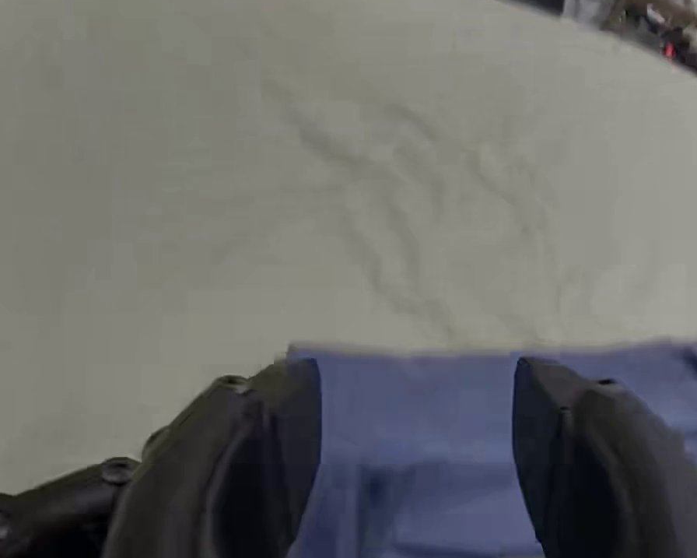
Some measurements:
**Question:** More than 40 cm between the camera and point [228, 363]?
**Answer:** No

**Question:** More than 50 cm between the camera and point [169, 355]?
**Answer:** No

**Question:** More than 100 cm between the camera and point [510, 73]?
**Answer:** No

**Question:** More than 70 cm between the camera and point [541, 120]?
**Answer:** No

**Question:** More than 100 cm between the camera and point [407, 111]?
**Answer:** No

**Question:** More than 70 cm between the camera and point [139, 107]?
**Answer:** No

